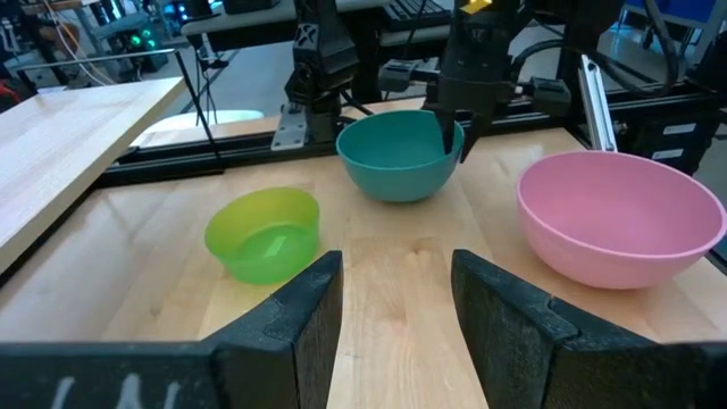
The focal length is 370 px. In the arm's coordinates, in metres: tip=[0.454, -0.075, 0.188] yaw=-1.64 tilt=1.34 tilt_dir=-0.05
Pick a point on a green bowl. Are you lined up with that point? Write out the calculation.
Green bowl: pixel (264, 232)
Where the gripper would land, going straight down: below the image
Error right in the image ≈ -0.148 m
Error up in the image ≈ 0.260 m
Image right, in the arm's axes = (cos(yaw), sin(yaw)) = (cos(-1.64), sin(-1.64)) = (-0.069, -0.998)
Image up, in the arm's axes = (-sin(yaw), cos(yaw)) = (0.998, -0.069)
Move = error right * image right + error up * image up = -0.148 * (-0.069, -0.998) + 0.260 * (0.998, -0.069) = (0.270, 0.130) m
Target = tip + move = (0.454, -0.075) + (0.270, 0.130) = (0.724, 0.055) m
Distance to move = sqrt(0.270^2 + 0.130^2) = 0.300 m
Lined up (within 0.02 m)? 0.300 >= 0.02, so no
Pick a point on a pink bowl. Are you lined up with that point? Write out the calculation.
Pink bowl: pixel (619, 216)
Where the gripper would land, going straight down: below the image
Error right in the image ≈ 0.224 m
Error up in the image ≈ 0.215 m
Image right, in the arm's axes = (cos(yaw), sin(yaw)) = (cos(-1.64), sin(-1.64)) = (-0.069, -0.998)
Image up, in the arm's axes = (-sin(yaw), cos(yaw)) = (0.998, -0.069)
Move = error right * image right + error up * image up = 0.224 * (-0.069, -0.998) + 0.215 * (0.998, -0.069) = (0.199, -0.238) m
Target = tip + move = (0.454, -0.075) + (0.199, -0.238) = (0.653, -0.313) m
Distance to move = sqrt(0.199^2 + (-0.238)^2) = 0.310 m
Lined up (within 0.02 m)? 0.310 >= 0.02, so no
